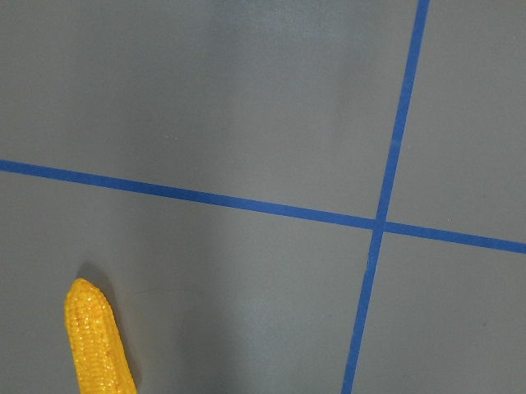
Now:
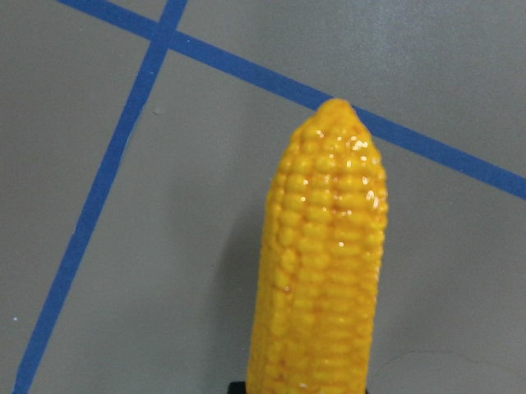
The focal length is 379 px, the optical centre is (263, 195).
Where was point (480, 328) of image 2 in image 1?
[170, 272]
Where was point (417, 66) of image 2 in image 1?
[92, 140]
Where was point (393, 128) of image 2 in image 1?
[89, 176]
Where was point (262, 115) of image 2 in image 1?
[17, 186]
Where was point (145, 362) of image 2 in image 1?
out of view
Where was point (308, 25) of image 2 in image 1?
[26, 132]
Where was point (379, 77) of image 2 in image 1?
[73, 151]
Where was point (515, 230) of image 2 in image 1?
[172, 214]
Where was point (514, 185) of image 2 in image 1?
[163, 191]
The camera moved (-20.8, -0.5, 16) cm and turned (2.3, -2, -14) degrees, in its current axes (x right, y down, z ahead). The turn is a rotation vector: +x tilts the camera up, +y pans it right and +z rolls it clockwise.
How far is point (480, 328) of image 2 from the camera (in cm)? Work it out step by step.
In image 1: (170, 272)
Lens distortion: small
Corrected for the turn = (170, 272) rotated by (-2.3, 2, 14) degrees = (165, 264)
Parallax in x = 165 - 480 = -315 px
Pixels from centre = 165 - 263 = -98 px
Depth = (focal length * move right - pixels from centre * move ahead) / parallax = (379 * (-20.8) - (-98) * 16) / (-315) = (-7883.2 - (-1568)) / (-315) = -6315.2 / (-315) = 20.0 cm
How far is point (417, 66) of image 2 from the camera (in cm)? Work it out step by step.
In image 1: (92, 140)
Lens distortion: small
Corrected for the turn = (92, 140) rotated by (-2.3, 2, 14) degrees = (125, 119)
Parallax in x = 125 - 417 = -292 px
Pixels from centre = 125 - 263 = -138 px
Depth = (focal length * move right - pixels from centre * move ahead) / parallax = (379 * (-20.8) - (-138) * 16) / (-292) = (-7883.2 - (-2208)) / (-292) = -5675.2 / (-292) = 19.4 cm
